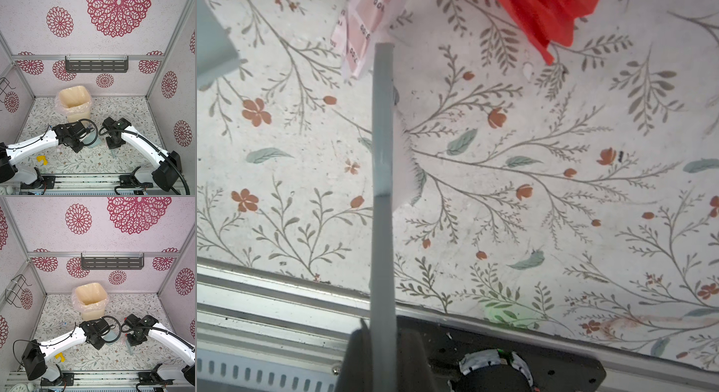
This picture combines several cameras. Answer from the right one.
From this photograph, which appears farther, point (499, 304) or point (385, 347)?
point (499, 304)

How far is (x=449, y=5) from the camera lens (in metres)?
0.184

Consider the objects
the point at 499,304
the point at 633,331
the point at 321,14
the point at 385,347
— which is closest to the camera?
the point at 385,347

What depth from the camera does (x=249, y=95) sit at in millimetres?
181

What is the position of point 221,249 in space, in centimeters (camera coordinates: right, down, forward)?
(-18.0, 4.0, 22.7)

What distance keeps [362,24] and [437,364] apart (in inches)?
11.00

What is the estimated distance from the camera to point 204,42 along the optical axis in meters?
0.087

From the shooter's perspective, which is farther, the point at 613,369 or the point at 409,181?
the point at 613,369

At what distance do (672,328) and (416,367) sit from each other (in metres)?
0.328

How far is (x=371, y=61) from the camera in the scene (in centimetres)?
18.7

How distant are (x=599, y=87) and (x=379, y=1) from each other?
143mm

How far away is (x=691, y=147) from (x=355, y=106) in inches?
8.80

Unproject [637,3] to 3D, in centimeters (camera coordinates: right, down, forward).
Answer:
(9.8, -10.3, 20.5)

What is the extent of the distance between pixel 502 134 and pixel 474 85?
0.036 metres

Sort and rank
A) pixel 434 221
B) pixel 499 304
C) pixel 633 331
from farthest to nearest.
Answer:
pixel 633 331
pixel 499 304
pixel 434 221

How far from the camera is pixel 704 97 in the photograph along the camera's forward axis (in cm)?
24.1

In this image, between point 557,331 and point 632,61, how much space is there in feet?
0.694

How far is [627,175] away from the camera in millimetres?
259

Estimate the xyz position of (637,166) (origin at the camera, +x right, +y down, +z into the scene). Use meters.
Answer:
(0.117, -0.021, 0.257)

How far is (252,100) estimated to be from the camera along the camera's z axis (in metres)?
0.183

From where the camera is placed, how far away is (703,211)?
286mm

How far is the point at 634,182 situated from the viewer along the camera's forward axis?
263 mm
